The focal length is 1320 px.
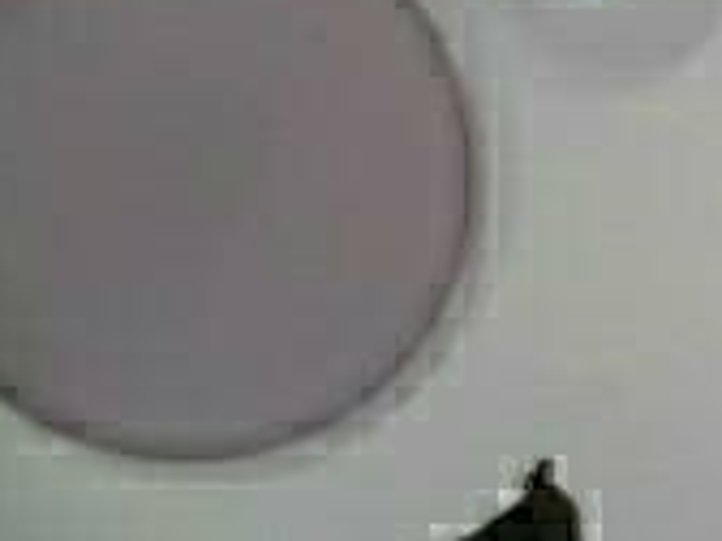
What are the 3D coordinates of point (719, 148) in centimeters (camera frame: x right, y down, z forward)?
(14.9, -5.1, 54.0)

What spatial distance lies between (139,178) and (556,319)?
176mm

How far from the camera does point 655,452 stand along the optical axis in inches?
20.98

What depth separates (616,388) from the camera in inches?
21.19

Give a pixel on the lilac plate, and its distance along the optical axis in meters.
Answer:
(169, 161), 0.528 meters

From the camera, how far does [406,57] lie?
52.5cm

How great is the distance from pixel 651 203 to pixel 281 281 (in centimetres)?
15.6

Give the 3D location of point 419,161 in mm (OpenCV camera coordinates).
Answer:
(23, -43, 526)

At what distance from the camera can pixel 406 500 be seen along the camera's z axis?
0.54 meters

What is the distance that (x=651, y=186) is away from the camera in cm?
54.5

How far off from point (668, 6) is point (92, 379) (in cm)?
27.8

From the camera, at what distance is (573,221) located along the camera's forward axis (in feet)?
1.80

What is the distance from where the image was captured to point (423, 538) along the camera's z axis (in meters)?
0.54

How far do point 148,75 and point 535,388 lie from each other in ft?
0.65

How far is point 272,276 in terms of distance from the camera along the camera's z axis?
527 mm
